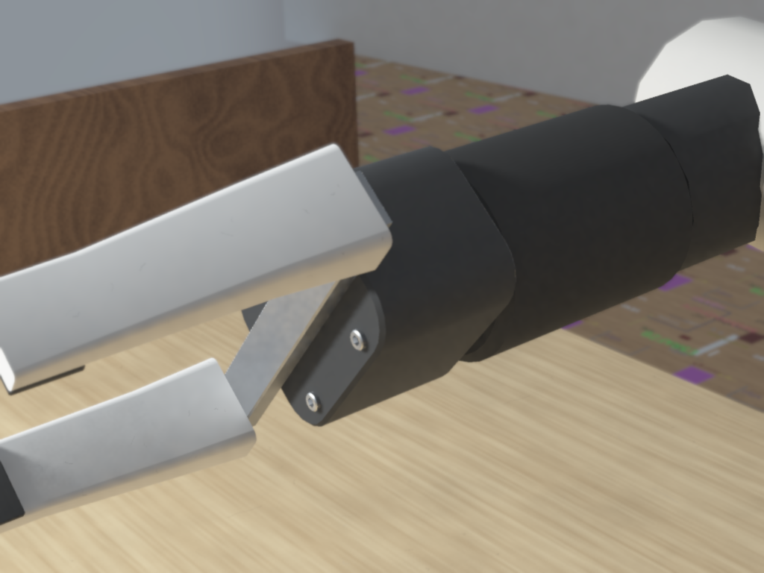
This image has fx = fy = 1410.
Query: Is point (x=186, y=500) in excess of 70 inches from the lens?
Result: No
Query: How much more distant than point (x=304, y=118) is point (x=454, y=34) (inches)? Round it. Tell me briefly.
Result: The depth of point (x=454, y=34) exceeds that of point (x=304, y=118) by 141 inches.
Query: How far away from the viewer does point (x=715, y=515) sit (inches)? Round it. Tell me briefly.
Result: Point (x=715, y=515) appears at a camera distance of 28 inches.
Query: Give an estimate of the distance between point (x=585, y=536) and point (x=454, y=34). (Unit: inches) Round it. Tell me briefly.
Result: Point (x=585, y=536) and point (x=454, y=34) are 159 inches apart.
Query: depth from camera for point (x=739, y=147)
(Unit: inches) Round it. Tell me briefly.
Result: The distance between the lens and point (x=739, y=147) is 16 inches.
